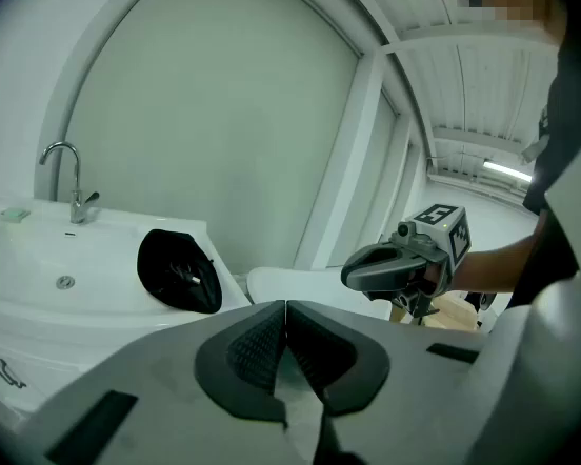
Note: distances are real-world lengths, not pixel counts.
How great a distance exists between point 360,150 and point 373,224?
0.968m

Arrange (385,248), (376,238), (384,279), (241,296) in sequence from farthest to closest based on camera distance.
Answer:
(376,238), (241,296), (385,248), (384,279)

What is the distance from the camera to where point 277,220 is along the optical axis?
3.424ft

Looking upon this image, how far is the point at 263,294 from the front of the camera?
2.043 feet

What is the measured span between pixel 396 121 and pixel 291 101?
1628mm

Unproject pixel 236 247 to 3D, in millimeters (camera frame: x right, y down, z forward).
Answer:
(-327, 95, 927)

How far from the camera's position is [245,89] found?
60.6 centimetres

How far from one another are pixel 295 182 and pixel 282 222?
0.925 feet

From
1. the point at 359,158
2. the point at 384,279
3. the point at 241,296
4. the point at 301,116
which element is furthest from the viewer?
the point at 359,158

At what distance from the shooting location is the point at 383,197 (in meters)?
1.678

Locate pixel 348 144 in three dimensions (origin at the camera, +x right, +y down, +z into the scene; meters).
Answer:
(0.429, -0.628, 1.023)

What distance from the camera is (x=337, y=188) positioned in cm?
108.3

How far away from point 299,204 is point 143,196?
36.11 inches

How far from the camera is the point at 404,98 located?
1246 millimetres

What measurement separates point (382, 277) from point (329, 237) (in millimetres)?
1041

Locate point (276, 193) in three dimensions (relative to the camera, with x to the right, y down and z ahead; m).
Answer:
(-0.087, -0.244, 0.957)

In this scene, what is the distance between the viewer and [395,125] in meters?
1.539

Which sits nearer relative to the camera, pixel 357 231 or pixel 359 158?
pixel 359 158

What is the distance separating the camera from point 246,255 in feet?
3.265

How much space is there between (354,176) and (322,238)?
1.717ft

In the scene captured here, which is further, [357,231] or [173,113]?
[357,231]

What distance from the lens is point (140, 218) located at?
0.453 metres
